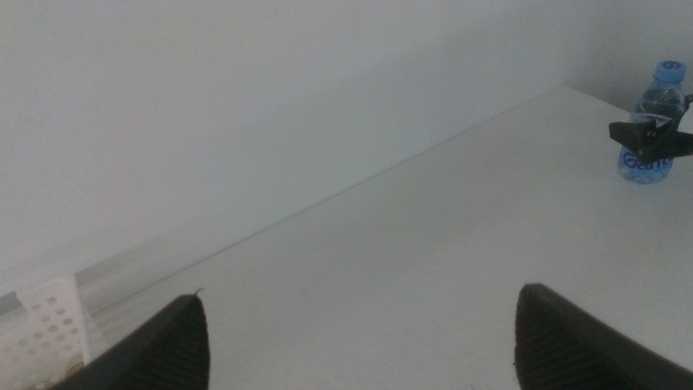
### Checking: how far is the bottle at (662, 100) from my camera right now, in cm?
roughly 60.2 cm

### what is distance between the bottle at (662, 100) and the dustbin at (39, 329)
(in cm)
roughly 73.8 cm

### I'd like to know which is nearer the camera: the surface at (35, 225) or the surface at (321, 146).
the surface at (35, 225)

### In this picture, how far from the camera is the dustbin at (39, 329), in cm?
roughly 52.0 cm

